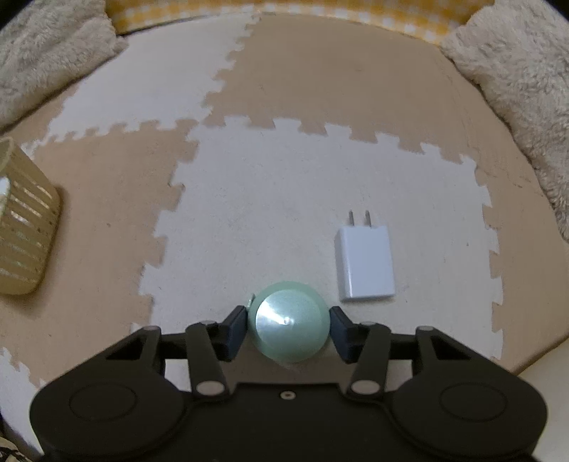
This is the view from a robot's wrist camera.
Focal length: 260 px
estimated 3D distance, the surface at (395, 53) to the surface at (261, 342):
39.7 centimetres
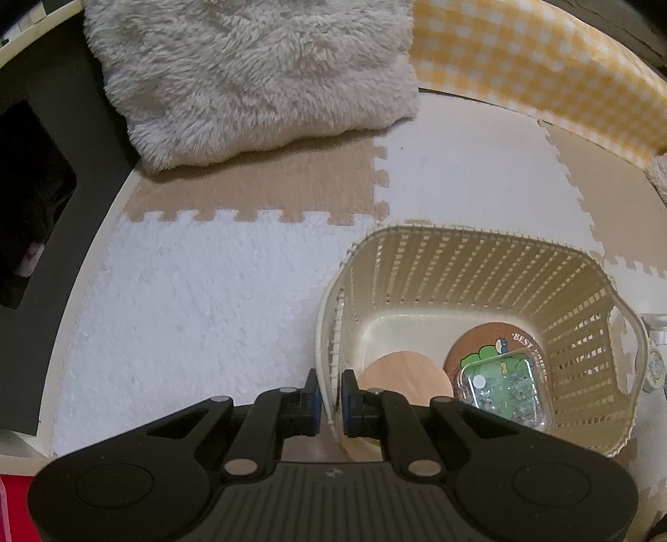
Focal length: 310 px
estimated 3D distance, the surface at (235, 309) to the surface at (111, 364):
13.4 centimetres
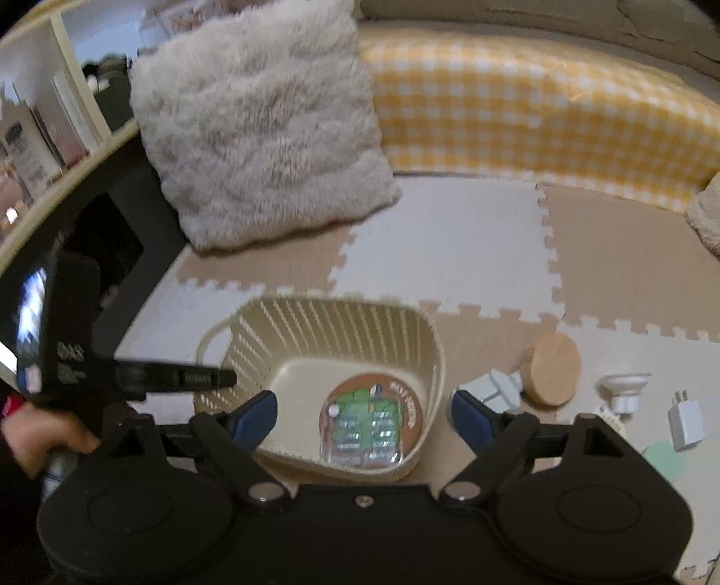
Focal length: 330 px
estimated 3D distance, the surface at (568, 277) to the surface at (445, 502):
40.6 centimetres
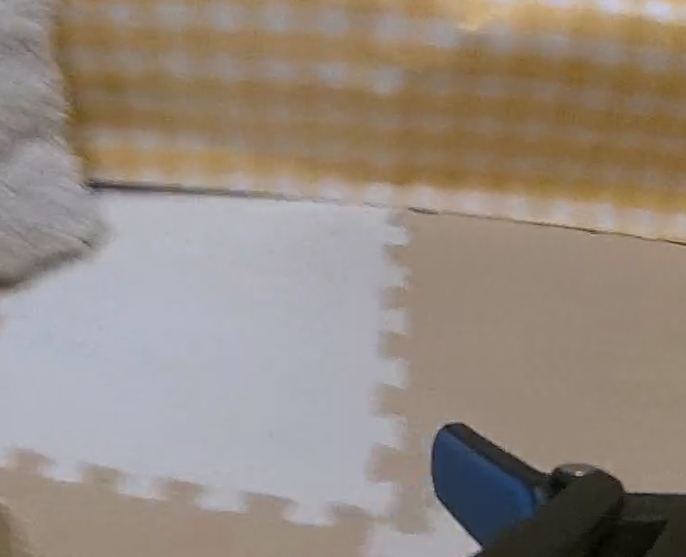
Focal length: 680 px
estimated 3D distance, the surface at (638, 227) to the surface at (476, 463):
50.8 centimetres
